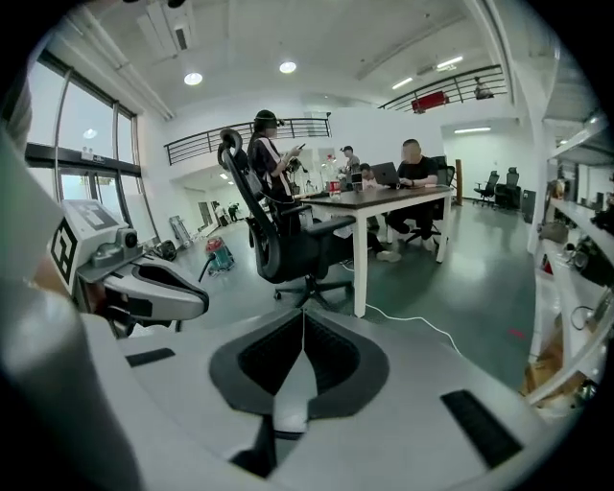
Report the depth value at the point at <183, 188>. (Unit: meters) Tell me briefly.
=> 4.88 m.
whether the point at <171, 212> is farther from the viewer than the vacuum cleaner at <219, 256>
=> Yes.
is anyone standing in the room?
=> Yes, a person in dark clothes is standing behind the black office chair.
Between the table at <384, 200> and the point at <186, 268>, what's closest to the camera? Answer in a sentence.
=> The table at <384, 200> sits closer.
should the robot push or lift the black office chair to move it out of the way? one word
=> Push
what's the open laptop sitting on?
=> On the table.
